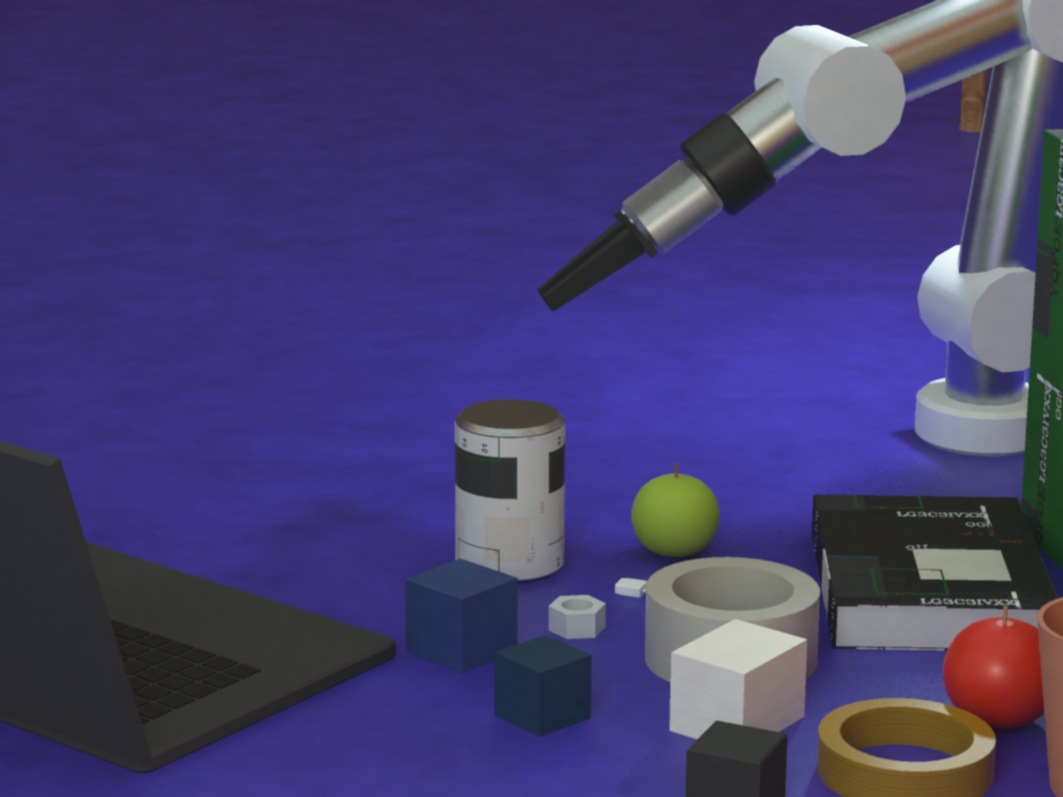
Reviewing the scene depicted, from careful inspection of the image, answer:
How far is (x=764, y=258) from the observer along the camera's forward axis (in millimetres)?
2689

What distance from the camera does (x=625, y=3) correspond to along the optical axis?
4.126 metres

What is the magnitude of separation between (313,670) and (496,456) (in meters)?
0.220

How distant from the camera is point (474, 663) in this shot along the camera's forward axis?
171.8cm

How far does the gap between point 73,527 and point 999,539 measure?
67.4 centimetres

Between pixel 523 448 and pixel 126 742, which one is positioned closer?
pixel 126 742

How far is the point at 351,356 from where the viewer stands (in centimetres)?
236.5

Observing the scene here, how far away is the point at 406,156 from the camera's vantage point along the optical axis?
3117 millimetres

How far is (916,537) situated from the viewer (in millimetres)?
1861

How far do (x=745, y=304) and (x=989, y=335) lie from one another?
0.467 meters

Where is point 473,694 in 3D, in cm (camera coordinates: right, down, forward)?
(-3.5, 18.0, 168.2)

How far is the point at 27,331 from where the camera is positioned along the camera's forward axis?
2.434 metres

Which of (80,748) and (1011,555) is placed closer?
(80,748)

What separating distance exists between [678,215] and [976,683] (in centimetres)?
48.7

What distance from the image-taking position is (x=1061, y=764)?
1.537 meters

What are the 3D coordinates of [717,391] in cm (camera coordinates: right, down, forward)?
(15.3, -0.5, 227.3)

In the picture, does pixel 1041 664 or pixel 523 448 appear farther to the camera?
pixel 523 448

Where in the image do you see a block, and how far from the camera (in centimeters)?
(461, 615), 170.1 centimeters

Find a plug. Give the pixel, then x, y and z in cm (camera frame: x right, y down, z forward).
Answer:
(631,587), at (6.6, 12.5, 183.4)
